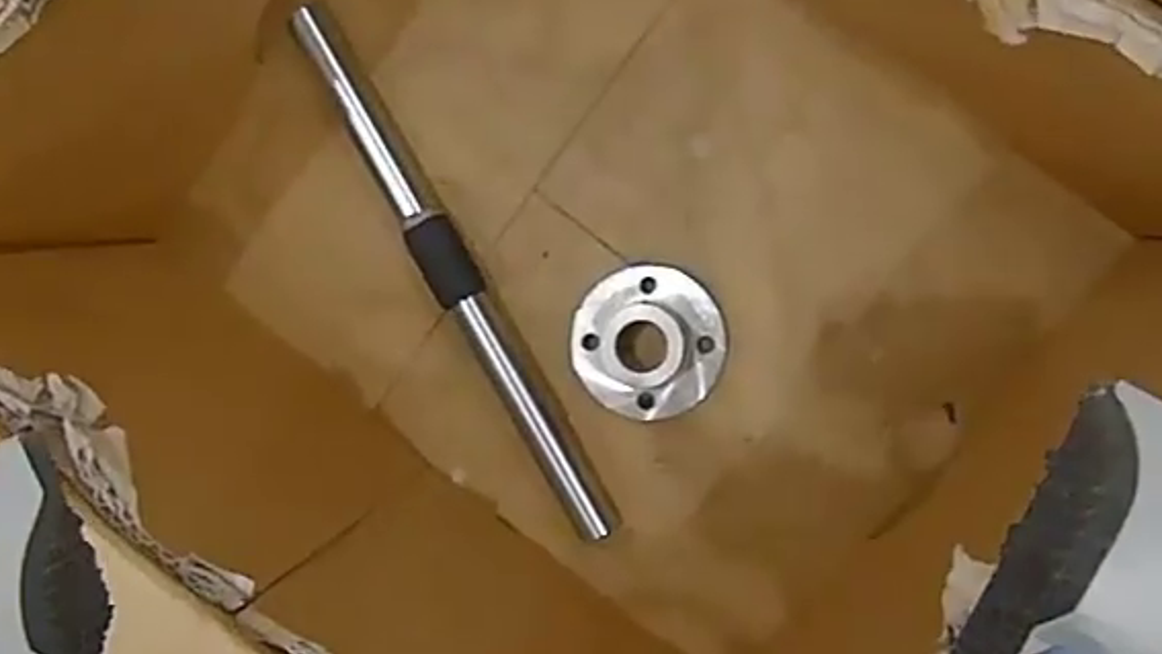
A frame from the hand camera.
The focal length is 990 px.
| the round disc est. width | 59 millimetres |
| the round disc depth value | 367 millimetres |
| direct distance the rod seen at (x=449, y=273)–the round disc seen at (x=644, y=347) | 78 millimetres |
